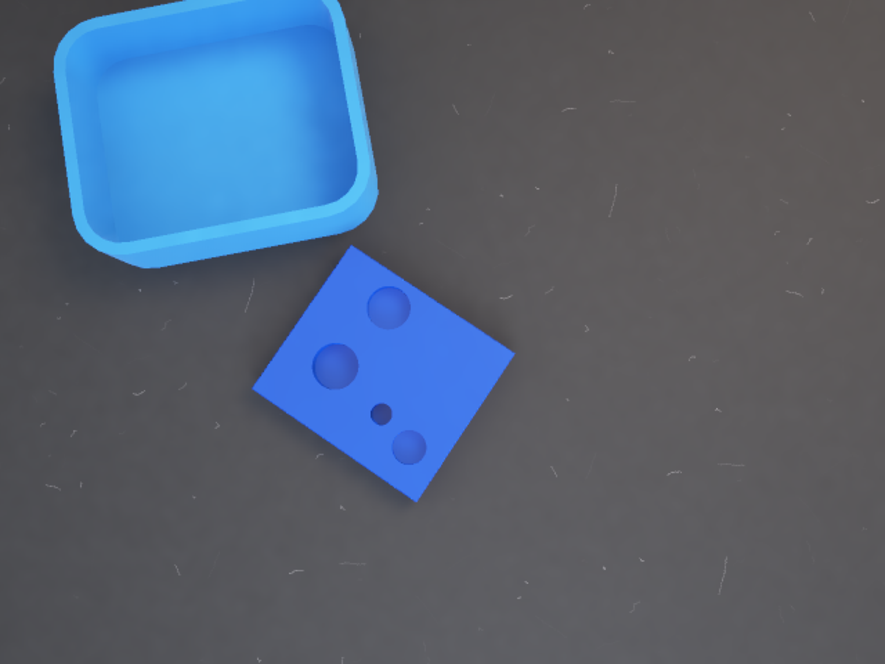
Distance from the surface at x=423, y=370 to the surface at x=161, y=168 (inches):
8.5 inches
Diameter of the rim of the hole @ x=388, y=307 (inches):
1.1 inches
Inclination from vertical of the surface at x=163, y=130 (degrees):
90 deg
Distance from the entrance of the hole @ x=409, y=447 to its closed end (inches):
0.2 inches
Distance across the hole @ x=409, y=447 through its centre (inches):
0.8 inches
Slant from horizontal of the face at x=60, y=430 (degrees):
0 deg
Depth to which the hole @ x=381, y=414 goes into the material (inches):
0.4 inches
